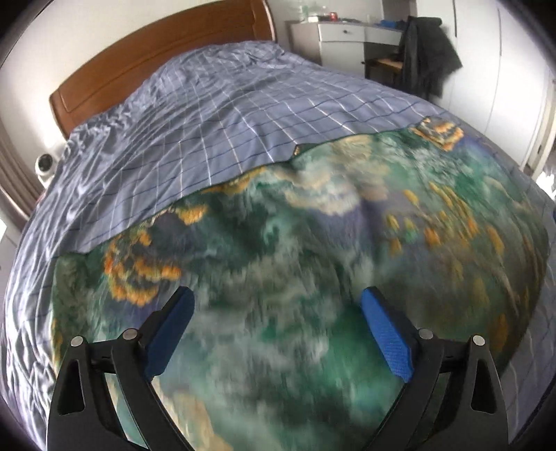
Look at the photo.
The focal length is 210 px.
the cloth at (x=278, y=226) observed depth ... 0.14 m
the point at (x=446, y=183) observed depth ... 0.15 m
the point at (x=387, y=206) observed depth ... 0.14 m
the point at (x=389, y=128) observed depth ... 0.31 m
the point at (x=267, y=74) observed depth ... 0.70 m
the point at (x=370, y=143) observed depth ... 0.19 m
